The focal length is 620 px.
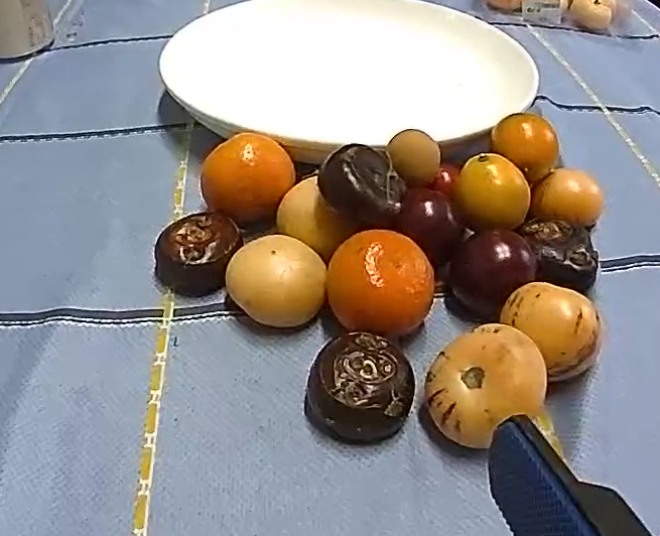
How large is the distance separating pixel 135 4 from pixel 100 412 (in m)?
0.488

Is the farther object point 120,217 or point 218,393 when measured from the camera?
point 120,217

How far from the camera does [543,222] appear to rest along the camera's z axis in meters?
0.303

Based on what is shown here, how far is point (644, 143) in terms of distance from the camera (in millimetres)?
405

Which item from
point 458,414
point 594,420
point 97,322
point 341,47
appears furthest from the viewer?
point 341,47

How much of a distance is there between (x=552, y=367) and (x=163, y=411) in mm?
156

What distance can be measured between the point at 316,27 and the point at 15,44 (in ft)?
0.883

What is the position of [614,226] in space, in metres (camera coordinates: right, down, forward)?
(0.167, -0.023, 0.335)

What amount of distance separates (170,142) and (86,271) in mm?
122

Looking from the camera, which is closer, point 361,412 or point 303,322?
point 361,412

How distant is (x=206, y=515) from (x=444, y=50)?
392 millimetres

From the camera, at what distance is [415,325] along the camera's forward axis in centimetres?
25.6

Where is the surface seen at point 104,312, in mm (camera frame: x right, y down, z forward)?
(-104, 21, 274)

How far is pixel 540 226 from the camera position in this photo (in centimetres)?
30.0

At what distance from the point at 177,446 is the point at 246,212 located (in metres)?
0.122

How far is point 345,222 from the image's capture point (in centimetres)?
28.1

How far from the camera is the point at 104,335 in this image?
0.265 m

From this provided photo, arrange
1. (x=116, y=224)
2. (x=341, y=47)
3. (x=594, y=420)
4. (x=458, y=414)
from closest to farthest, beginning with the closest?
1. (x=458, y=414)
2. (x=594, y=420)
3. (x=116, y=224)
4. (x=341, y=47)

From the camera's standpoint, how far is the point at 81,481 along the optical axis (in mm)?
211

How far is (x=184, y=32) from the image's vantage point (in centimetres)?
42.6

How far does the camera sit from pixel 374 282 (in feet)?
0.809

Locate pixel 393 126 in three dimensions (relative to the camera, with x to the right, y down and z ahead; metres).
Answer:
(0.041, -0.088, 0.383)

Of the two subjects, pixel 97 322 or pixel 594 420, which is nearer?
pixel 594 420
